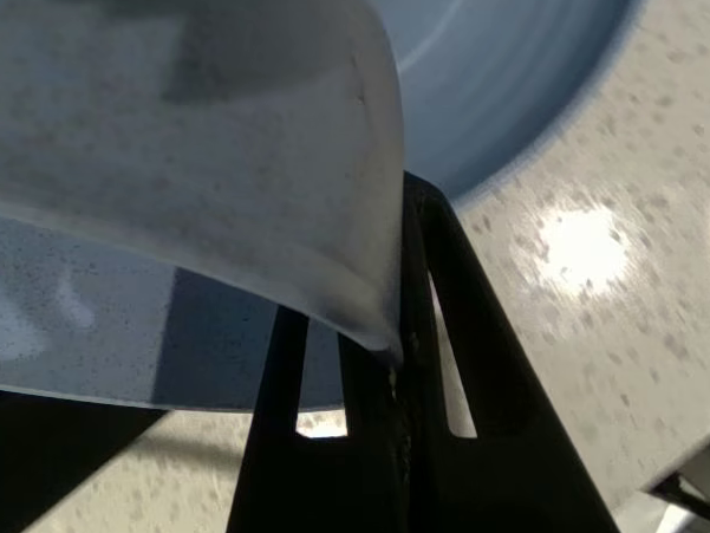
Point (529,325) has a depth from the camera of 21.8 cm.
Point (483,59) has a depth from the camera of 20.3 cm.
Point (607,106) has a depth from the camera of 21.3 cm.
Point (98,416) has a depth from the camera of 21.5 cm.
